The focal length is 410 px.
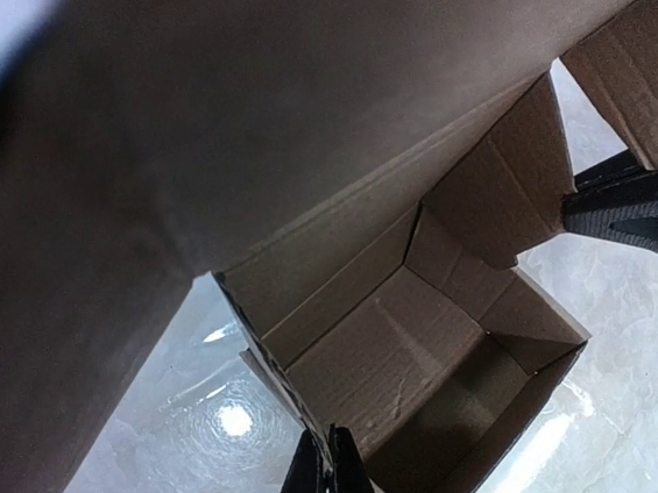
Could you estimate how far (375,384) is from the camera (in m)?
0.202

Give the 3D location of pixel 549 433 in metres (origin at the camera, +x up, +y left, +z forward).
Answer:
(-0.104, -0.123, 0.191)

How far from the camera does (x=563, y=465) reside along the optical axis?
7.14 inches

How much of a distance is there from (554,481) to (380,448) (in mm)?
104

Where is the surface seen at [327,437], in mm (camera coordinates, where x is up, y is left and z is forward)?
(-44, 0, 87)

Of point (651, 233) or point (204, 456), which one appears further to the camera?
point (204, 456)

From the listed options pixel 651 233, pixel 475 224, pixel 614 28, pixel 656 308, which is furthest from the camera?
pixel 656 308

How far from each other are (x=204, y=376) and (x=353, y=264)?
0.338ft

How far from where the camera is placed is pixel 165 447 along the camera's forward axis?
0.187m

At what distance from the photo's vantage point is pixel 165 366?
0.207 metres

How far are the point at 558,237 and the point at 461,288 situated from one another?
0.319 ft

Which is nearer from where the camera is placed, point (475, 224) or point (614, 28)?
point (614, 28)

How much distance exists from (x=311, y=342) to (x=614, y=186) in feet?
0.520

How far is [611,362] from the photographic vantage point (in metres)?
0.208

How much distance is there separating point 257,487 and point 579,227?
7.21 inches

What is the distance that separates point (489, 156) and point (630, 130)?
5.0 centimetres

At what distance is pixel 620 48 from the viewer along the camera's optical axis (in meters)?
0.079

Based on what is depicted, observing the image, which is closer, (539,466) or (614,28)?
(614,28)

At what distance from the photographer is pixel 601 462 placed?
180 millimetres

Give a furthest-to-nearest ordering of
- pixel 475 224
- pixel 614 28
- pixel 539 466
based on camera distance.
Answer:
pixel 539 466, pixel 475 224, pixel 614 28

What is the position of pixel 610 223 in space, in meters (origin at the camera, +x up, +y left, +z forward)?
(0.006, -0.084, 0.103)

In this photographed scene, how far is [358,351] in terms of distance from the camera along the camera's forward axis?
0.688 ft

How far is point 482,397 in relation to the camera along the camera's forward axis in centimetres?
19.7
